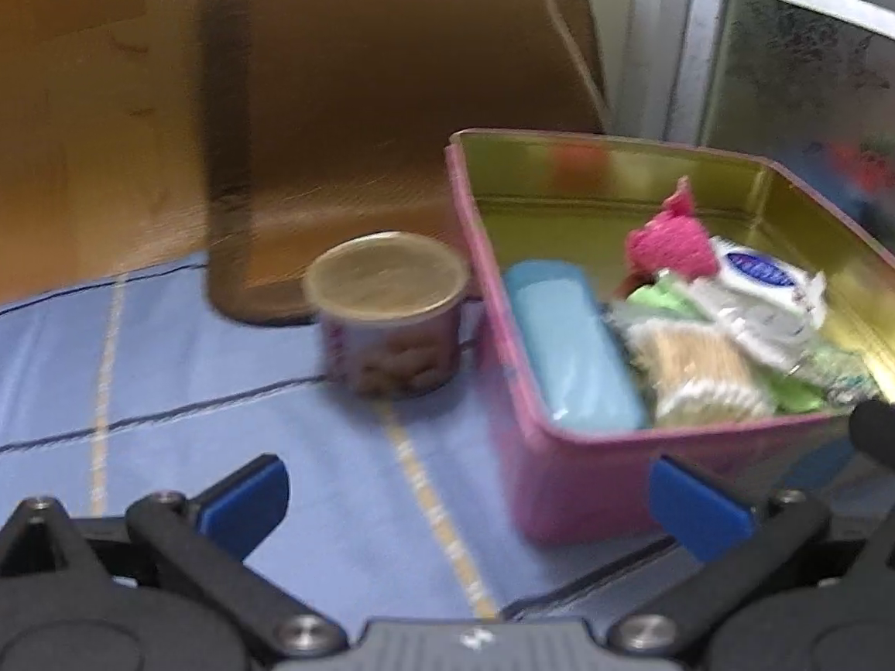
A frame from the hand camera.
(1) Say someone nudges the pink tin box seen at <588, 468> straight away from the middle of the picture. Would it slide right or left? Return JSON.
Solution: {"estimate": "right"}
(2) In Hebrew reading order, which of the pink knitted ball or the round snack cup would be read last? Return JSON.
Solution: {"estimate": "the round snack cup"}
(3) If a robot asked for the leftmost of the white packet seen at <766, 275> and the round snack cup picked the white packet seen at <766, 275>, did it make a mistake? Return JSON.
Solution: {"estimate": "yes"}
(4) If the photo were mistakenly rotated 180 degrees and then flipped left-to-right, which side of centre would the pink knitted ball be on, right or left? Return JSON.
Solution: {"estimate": "right"}
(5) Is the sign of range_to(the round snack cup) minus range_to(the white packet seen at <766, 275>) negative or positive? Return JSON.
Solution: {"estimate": "negative"}
